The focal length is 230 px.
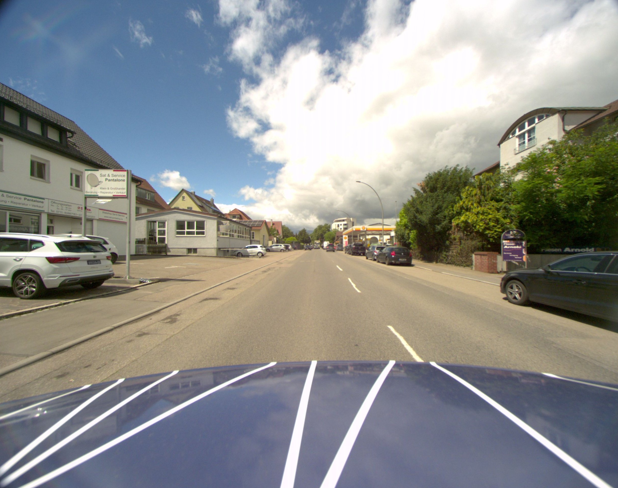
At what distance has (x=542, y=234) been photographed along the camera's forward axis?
1121cm

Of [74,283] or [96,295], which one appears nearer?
[74,283]

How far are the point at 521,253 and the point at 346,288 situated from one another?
10.1m

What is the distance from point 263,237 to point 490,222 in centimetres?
3946

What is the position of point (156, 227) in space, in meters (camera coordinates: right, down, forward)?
(-19.00, -2.02, 29.31)

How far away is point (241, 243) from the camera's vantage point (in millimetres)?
34150

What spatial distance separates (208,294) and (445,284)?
9.41 m

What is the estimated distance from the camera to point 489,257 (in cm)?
1177

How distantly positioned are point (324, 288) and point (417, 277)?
5688 millimetres

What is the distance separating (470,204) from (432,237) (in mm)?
4823

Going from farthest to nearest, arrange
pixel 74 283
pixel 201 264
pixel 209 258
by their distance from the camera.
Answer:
pixel 209 258, pixel 201 264, pixel 74 283

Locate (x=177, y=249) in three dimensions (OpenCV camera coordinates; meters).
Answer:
(-14.43, 0.61, 25.82)

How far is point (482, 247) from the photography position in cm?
1269

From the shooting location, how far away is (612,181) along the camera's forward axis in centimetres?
1111

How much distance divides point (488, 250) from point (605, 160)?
5.76 meters

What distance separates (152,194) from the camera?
33984 millimetres

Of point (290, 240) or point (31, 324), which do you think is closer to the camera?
point (31, 324)

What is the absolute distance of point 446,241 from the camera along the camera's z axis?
15.6 metres

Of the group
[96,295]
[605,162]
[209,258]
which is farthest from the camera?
[209,258]

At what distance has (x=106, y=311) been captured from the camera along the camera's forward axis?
18.9 ft

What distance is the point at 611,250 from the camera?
1178 centimetres

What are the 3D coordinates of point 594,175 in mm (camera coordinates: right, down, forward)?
(12845, -3085, 10064)

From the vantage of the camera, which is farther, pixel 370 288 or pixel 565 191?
pixel 565 191
